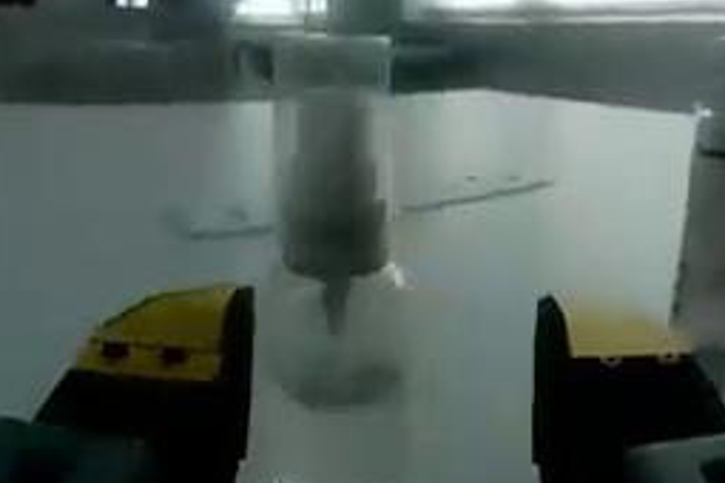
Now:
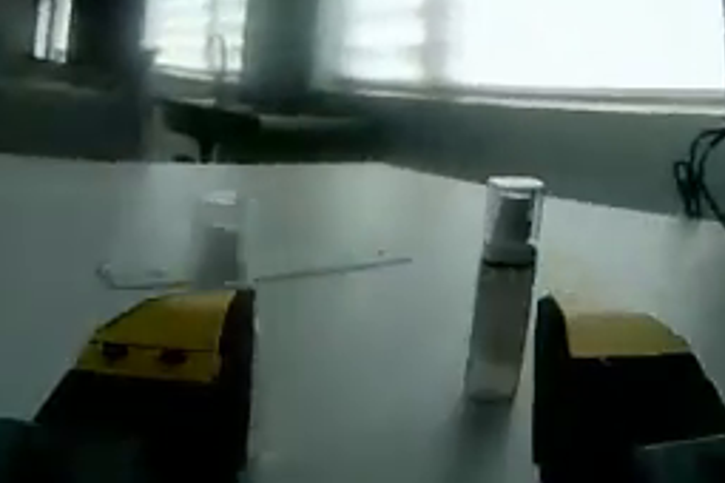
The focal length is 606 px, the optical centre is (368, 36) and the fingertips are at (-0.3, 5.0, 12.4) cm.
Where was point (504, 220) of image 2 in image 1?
out of view
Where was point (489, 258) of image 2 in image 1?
[714, 145]
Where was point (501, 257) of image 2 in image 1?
out of view
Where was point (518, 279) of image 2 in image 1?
out of view
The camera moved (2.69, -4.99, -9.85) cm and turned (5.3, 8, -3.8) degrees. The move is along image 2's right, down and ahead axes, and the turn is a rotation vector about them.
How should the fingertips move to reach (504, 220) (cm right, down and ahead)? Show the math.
Match in image 1: out of view, so can't triangulate
Estimated depth ≈ 29.0 cm
Right of the camera ≈ 6.9 cm
Down from the camera ≈ 9.2 cm
From the fingertips = (right, down, depth) − fingertips = (6.9, 9.2, 29.0) − (-0.3, 5.0, 12.4) = (7.2, 4.2, 16.6) cm
Between the fingers? no
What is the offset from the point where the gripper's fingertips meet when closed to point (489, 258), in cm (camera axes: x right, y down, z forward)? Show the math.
Match in image 1: (714, 145)
Lens distortion: too large to triangulate
Estimated depth ≈ 28.6 cm
Right of the camera ≈ 6.1 cm
Down from the camera ≈ 11.1 cm
From the fingertips = (right, down, depth) − fingertips = (6.1, 11.1, 28.6) − (-0.3, 5.0, 12.4) = (6.4, 6.1, 16.2) cm
Between the fingers? no
